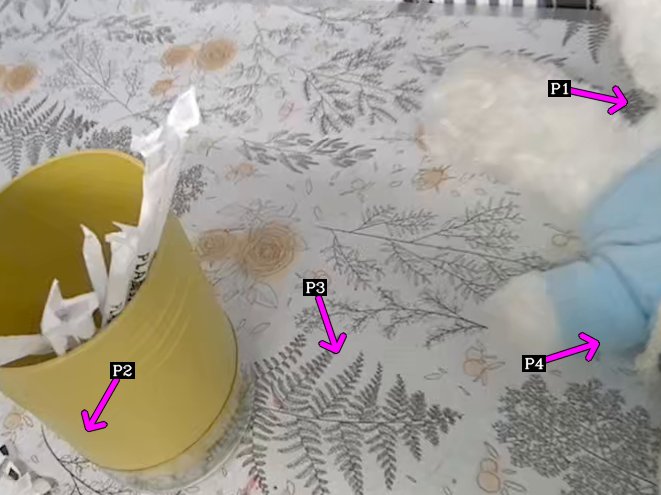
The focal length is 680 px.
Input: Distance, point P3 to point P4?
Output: 13.8cm
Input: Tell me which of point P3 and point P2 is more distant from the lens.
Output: point P3
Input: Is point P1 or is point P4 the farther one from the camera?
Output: point P1
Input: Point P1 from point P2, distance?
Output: 38.5cm
